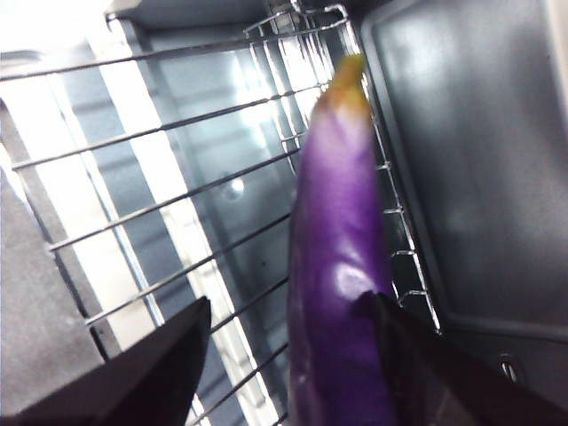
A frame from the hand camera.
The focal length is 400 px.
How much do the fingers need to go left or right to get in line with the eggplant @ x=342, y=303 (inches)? right by 0.5 in
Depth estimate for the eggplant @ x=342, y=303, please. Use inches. approx. 4.6 in
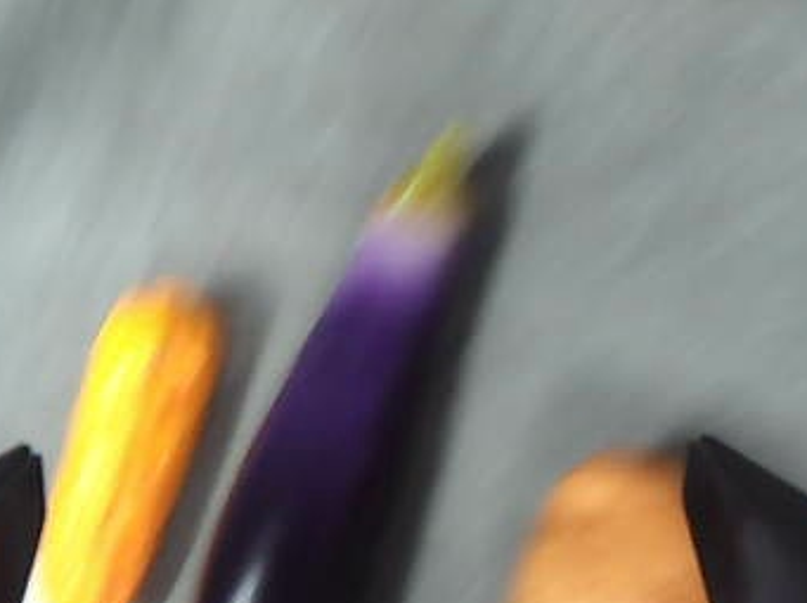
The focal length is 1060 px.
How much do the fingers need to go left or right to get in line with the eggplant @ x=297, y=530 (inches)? left by 0.8 in
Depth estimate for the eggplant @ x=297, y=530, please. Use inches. approx. 12.7 in
